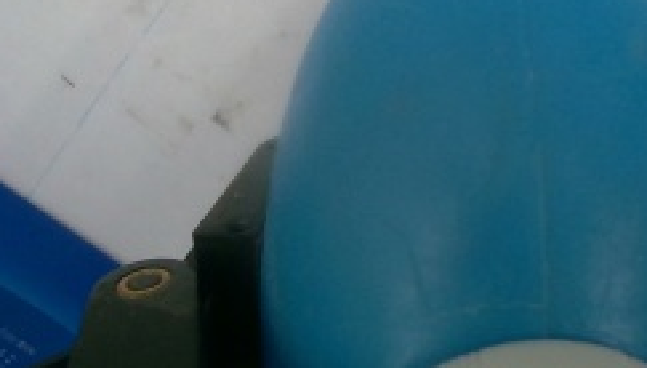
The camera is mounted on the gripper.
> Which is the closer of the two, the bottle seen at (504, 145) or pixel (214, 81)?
the bottle seen at (504, 145)
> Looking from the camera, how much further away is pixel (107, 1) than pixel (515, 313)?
about 158 millimeters
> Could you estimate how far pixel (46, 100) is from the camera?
about 235 millimeters
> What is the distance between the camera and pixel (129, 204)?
about 244 millimeters
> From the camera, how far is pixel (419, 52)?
about 72 millimeters
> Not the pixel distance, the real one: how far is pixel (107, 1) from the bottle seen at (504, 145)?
about 191 millimeters
